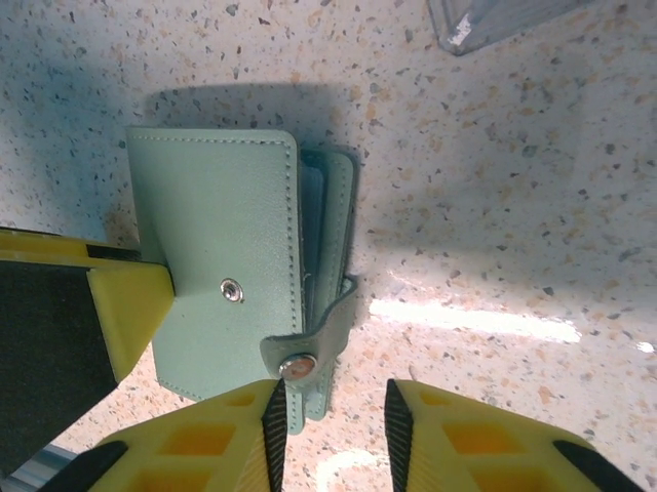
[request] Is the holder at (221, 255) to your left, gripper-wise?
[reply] Yep
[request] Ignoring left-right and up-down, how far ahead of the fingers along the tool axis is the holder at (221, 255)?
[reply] 5.0 cm
